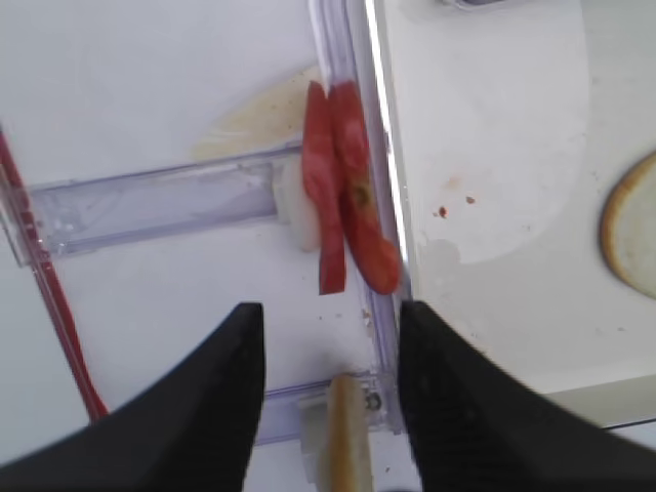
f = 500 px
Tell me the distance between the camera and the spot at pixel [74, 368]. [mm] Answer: 281
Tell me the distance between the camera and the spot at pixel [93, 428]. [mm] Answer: 67
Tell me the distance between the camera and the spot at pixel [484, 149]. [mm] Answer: 252
